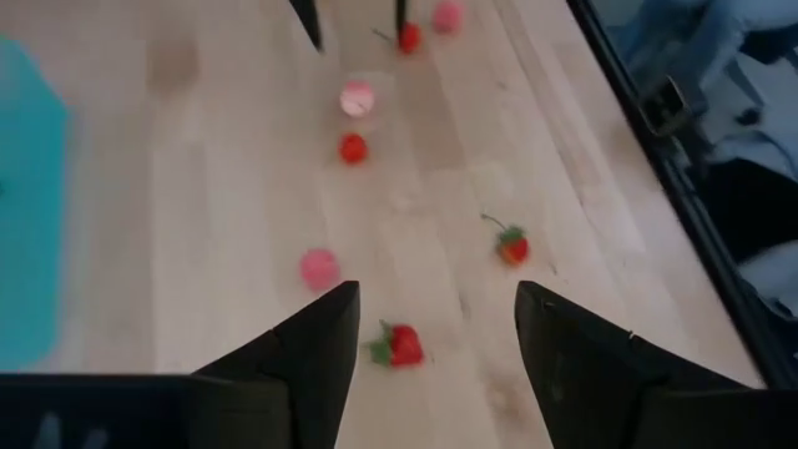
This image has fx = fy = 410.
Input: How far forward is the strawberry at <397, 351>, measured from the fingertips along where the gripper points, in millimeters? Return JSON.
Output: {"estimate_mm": 147}
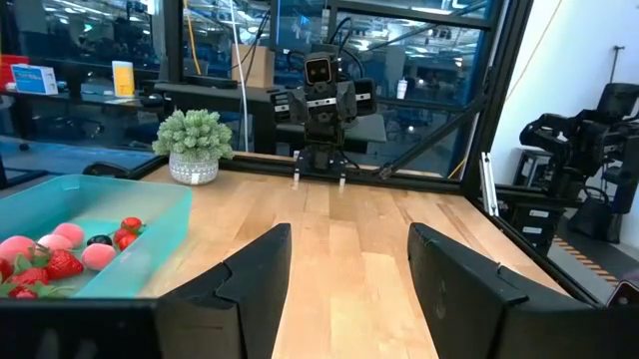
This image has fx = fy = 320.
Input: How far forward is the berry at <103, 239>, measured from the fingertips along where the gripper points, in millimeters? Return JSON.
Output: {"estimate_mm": 247}
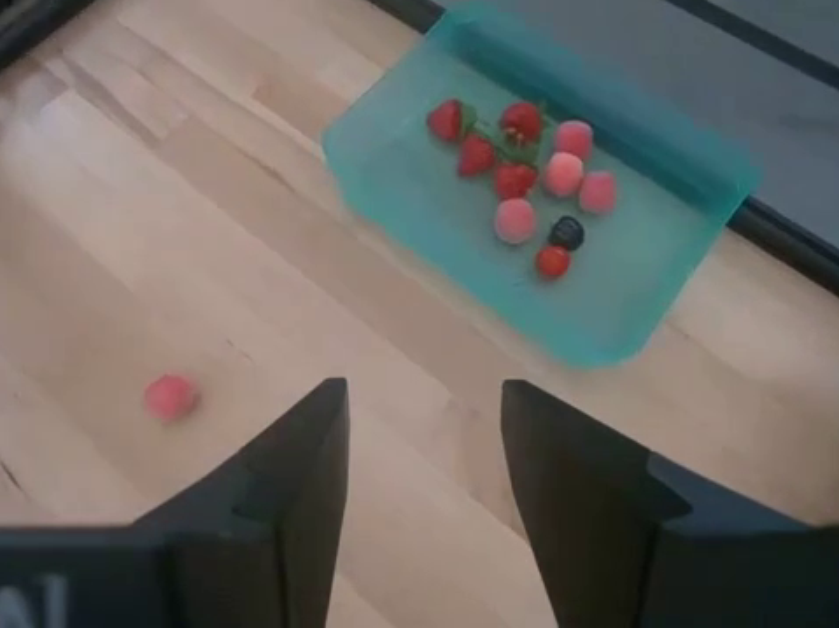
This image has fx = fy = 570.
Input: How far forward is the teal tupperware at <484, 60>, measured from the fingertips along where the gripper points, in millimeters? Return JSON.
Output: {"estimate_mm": 426}
